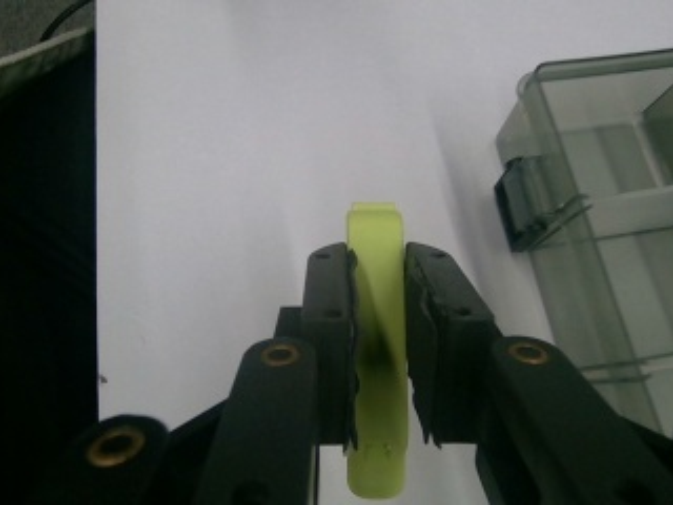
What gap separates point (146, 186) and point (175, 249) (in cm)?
2.9

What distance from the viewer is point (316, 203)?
0.577ft

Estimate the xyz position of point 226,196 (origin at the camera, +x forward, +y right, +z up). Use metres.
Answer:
(0.176, -0.043, 0.021)

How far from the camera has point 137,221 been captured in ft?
0.565

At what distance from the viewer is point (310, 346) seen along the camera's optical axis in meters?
0.069

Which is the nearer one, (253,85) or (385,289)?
(385,289)

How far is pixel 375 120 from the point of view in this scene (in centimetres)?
18.8

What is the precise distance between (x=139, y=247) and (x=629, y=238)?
184 millimetres

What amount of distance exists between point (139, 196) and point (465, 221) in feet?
0.411

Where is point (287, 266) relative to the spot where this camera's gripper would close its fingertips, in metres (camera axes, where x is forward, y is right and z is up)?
(0.056, -0.027, 0.001)

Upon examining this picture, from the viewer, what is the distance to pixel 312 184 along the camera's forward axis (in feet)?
0.585

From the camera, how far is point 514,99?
0.630 feet

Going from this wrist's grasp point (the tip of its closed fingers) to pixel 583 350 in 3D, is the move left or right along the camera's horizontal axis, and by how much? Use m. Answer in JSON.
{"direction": "right", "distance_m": 0.068}

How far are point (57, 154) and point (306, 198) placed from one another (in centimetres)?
17.6

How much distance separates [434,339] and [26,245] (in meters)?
0.250

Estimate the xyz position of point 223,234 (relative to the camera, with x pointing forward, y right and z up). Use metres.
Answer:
(0.172, -0.042, 0.007)

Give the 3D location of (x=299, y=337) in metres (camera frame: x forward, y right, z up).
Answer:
(0.077, -0.006, -0.014)

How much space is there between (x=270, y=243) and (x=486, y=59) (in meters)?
0.124

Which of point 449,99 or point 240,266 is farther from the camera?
point 449,99

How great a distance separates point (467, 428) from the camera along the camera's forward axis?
0.076 metres

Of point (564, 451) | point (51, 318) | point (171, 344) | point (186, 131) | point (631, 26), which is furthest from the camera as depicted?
point (51, 318)

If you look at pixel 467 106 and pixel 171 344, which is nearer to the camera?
pixel 171 344

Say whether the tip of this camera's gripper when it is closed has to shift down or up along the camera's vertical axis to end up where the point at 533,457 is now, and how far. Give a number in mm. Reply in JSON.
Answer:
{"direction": "down", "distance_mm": 18}

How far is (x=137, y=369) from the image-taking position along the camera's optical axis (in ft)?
0.512

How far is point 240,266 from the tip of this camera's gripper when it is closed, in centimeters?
7.1

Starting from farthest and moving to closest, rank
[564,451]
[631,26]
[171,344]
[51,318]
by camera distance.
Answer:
[51,318] → [631,26] → [171,344] → [564,451]

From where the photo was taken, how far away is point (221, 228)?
172mm
